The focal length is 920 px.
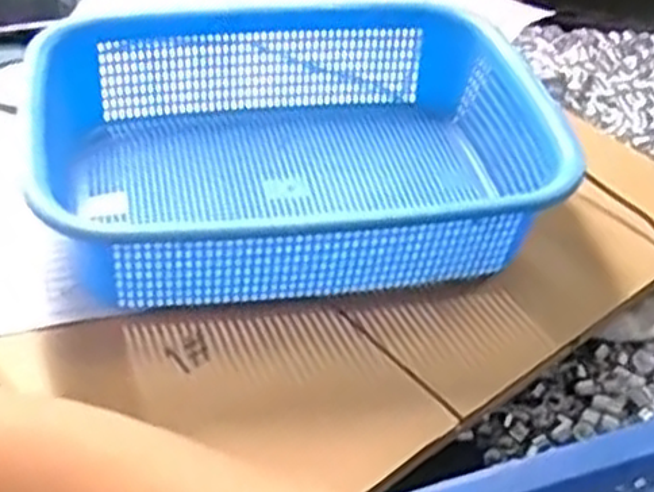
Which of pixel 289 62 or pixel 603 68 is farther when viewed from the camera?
pixel 603 68

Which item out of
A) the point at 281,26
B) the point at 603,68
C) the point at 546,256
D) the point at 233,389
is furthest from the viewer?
the point at 603,68

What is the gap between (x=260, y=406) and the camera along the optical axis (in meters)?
0.446

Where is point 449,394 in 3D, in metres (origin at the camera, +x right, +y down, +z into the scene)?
(0.061, 0.074, 0.460)

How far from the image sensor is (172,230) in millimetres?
424

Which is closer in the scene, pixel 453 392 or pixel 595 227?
pixel 453 392

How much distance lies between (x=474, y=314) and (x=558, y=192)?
82 mm

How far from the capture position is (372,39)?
23.54 inches

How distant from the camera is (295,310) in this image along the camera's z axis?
488mm

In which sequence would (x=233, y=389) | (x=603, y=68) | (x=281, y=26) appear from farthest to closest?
1. (x=603, y=68)
2. (x=281, y=26)
3. (x=233, y=389)

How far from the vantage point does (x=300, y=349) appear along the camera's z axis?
466 millimetres

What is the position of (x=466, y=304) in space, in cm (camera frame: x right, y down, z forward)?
(7.6, 3.2, 50.7)

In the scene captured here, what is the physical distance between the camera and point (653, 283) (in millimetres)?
537

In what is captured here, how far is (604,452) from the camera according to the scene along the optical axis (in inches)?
14.99

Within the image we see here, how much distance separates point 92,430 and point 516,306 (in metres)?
0.273

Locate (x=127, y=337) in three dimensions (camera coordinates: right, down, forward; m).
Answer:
(-0.102, 0.047, 0.469)

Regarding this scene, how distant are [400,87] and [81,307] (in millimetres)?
266

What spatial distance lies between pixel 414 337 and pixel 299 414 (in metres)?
0.081

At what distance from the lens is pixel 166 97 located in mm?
591

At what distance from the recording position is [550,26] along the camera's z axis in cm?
79.0

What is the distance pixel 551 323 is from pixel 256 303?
15.8 centimetres

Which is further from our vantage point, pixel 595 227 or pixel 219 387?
pixel 595 227

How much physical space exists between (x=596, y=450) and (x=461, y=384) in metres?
0.096
